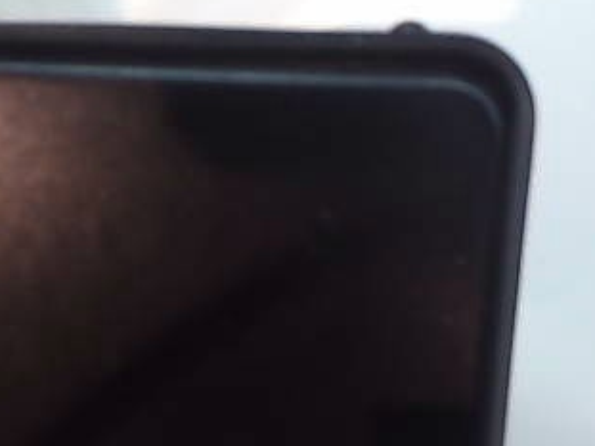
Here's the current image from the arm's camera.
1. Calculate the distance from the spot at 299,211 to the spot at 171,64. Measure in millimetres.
18
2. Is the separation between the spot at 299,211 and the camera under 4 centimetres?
No
